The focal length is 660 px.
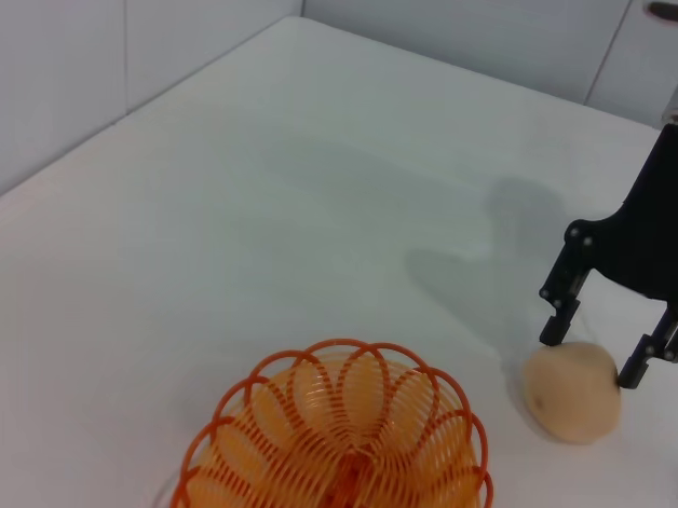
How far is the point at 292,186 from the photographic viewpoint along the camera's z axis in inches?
21.76

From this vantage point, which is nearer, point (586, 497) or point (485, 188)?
point (586, 497)

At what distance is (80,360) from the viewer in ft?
1.23

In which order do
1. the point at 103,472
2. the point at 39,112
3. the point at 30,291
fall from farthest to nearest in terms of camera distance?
the point at 39,112
the point at 30,291
the point at 103,472

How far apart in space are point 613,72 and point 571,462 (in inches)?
21.90

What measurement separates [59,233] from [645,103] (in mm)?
672

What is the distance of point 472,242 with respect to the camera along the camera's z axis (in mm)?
541

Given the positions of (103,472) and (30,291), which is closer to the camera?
(103,472)

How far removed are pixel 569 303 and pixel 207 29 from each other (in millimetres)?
460

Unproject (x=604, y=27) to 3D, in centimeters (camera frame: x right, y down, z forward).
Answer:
(30.4, -26.1, 76.6)

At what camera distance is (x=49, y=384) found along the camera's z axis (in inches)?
14.13

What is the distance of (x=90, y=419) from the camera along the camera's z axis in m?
0.35

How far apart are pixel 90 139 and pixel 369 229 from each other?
24.5 centimetres

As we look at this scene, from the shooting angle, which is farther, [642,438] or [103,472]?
[642,438]

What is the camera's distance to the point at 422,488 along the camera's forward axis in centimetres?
33.0

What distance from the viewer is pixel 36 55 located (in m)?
0.46

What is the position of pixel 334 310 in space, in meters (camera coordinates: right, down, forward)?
(-0.003, 0.038, 0.447)

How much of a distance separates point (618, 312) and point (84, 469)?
1.273ft

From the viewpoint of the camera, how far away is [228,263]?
0.46 meters

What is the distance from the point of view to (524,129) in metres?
0.72

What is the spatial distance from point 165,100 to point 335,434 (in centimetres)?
39.7

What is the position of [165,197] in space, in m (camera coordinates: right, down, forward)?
(-0.133, -0.043, 0.506)

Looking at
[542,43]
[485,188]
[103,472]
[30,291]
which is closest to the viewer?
[103,472]
